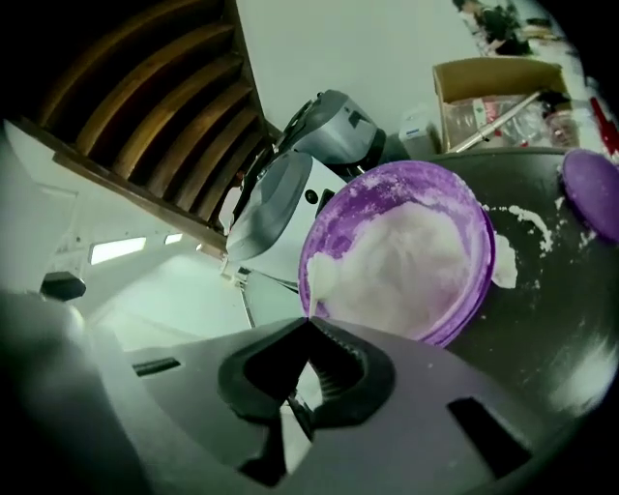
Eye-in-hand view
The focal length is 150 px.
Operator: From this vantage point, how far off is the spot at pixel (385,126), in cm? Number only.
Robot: 76.1
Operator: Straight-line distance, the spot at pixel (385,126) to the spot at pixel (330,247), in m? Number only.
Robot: 1.106
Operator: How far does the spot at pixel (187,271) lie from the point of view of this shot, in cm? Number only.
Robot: 245.3
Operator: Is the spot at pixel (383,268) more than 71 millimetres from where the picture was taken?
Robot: Yes.
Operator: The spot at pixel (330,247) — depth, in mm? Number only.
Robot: 193
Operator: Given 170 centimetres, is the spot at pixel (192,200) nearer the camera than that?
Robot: Yes.
